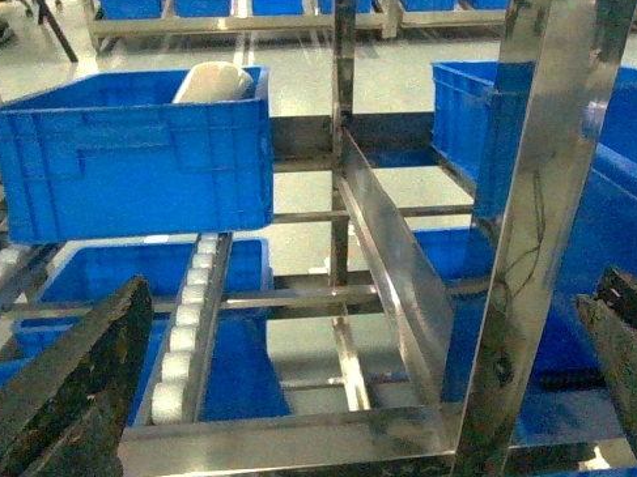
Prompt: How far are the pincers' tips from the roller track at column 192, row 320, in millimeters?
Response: 443 millimeters.

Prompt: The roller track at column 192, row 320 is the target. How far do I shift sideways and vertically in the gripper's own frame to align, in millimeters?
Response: Left: 137 millimeters, down: 304 millimeters.

